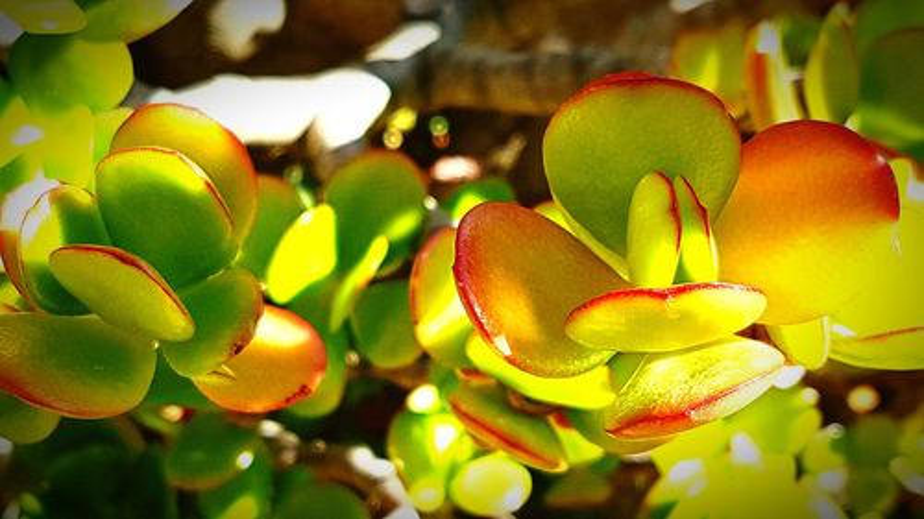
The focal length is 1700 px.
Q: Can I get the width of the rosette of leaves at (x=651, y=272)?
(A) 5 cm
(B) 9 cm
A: (B) 9 cm
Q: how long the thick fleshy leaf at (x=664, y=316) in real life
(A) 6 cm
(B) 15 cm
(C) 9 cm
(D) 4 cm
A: (D) 4 cm
